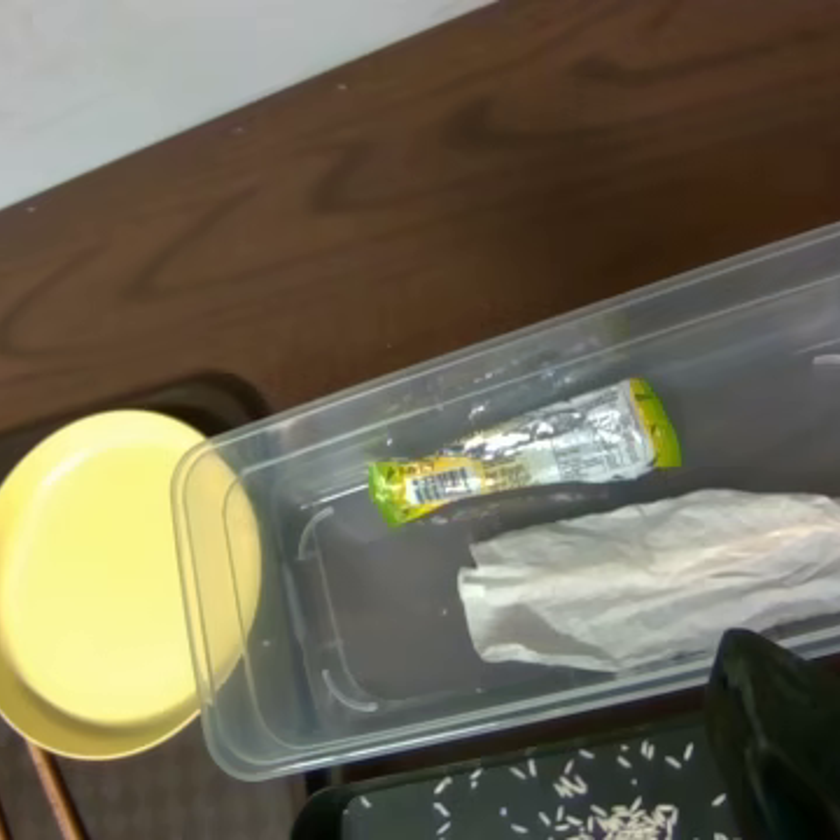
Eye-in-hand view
measured fingertip distance to the yellow plate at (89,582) = 14.6 in
fingertip-to-wrapper distance = 10.2 in
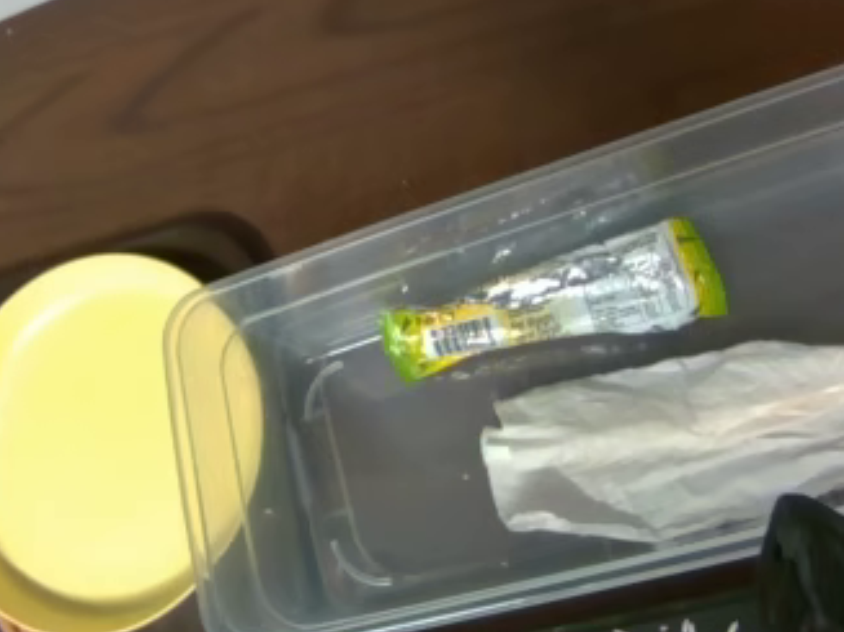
measured fingertip distance to the snack wrapper = 10.2 in
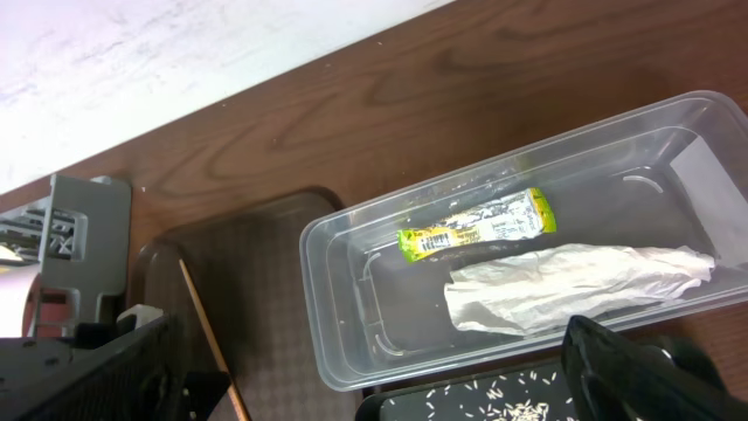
measured fingertip distance to the green-and-yellow wrapper = 10.2 in
